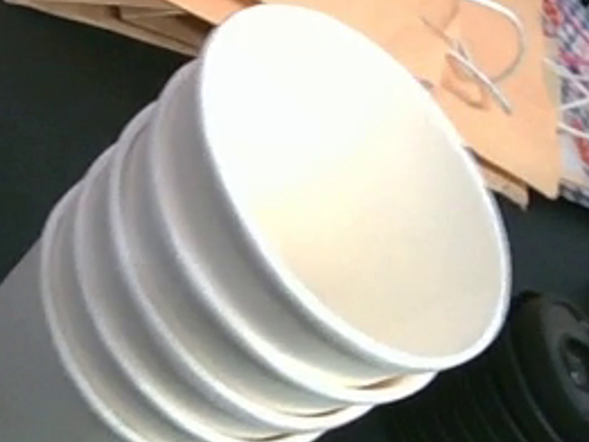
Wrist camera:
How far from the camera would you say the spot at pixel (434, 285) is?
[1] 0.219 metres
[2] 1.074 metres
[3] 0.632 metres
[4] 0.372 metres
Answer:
1
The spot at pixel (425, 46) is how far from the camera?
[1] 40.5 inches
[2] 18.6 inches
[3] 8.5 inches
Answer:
2
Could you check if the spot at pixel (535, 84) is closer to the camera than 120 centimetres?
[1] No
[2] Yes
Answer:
2
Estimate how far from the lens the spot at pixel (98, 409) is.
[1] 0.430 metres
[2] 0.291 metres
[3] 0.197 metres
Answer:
3
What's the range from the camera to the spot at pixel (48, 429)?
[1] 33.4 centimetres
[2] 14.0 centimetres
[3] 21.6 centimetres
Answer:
3
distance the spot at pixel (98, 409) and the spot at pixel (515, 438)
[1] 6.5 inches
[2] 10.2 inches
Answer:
2
